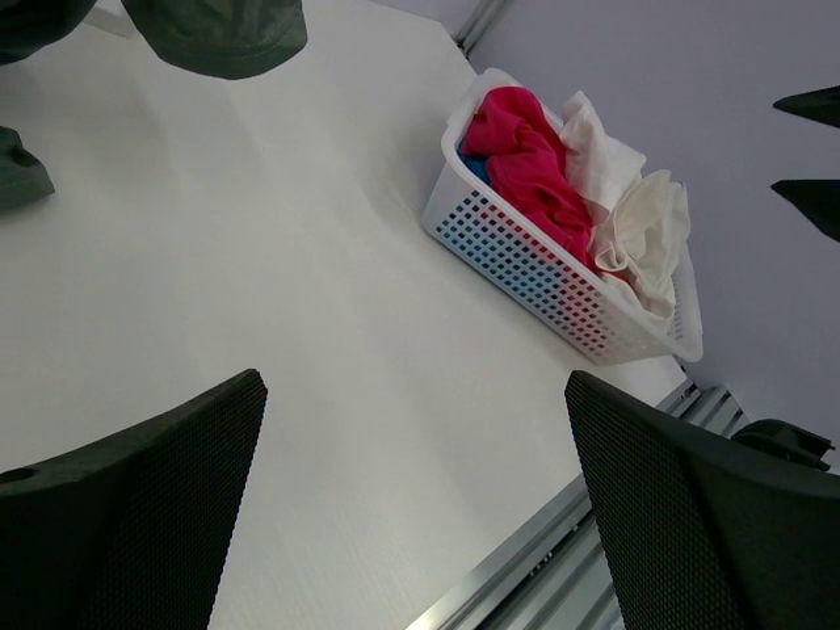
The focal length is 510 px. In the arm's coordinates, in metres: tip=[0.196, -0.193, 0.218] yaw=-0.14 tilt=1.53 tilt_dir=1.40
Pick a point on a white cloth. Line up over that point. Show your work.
White cloth: at (601, 167)
Where the gripper would land: (217, 543)
Gap right in the image ~ 0.235 m
Gap up in the image ~ 0.337 m
Image right, in the arm's axes = (cos(yaw), sin(yaw)) = (cos(-0.14), sin(-0.14)) = (0.990, -0.140)
Image up, in the arm's axes = (-sin(yaw), cos(yaw)) = (0.140, 0.990)
Move = gap right * image right + gap up * image up = 0.235 * (0.990, -0.140) + 0.337 * (0.140, 0.990) = (0.280, 0.301) m
New position = tip + move = (0.196, -0.193) + (0.280, 0.301) = (0.476, 0.108) m
Distance to move = sqrt(0.280**2 + 0.301**2) = 0.411 m
Lined up already (within 0.02 m)? 0.411 >= 0.02, so no
